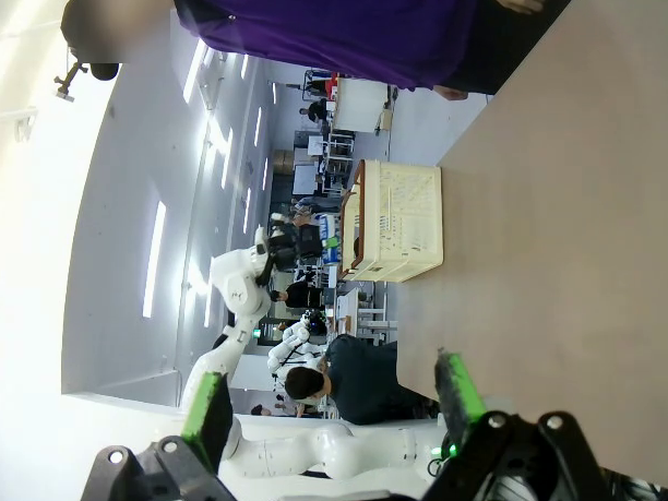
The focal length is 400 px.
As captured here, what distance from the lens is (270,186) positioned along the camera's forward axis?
4979 mm

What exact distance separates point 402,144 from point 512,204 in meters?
3.83

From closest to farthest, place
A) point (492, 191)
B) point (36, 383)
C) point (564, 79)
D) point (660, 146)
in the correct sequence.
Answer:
point (660, 146), point (564, 79), point (492, 191), point (36, 383)

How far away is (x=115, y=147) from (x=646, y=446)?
282.4 centimetres

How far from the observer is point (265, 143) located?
16.648 feet

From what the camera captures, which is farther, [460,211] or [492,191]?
[460,211]

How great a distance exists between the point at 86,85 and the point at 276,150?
3.16 metres

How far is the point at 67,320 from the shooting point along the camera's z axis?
1815 mm

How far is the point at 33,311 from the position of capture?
1.74 metres

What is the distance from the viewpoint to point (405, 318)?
120.1 cm

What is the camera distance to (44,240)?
183.4 centimetres

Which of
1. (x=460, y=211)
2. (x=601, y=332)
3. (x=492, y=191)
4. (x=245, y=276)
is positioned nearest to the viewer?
(x=601, y=332)

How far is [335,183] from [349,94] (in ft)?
3.99

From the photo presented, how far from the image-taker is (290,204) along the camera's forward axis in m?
4.97

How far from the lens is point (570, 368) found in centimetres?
42.7

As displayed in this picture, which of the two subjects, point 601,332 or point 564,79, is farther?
point 564,79

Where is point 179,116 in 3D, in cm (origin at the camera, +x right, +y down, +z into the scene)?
(-145.0, -126.7, 333.4)

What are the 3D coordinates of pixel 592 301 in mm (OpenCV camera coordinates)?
(315, 61, 402)

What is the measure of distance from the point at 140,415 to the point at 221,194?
3.37 metres

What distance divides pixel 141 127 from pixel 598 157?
9.752 feet

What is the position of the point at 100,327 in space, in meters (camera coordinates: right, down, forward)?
(-1.525, 0.497, 2.206)

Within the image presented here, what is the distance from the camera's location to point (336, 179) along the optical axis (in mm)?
5132

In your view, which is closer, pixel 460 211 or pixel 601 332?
pixel 601 332
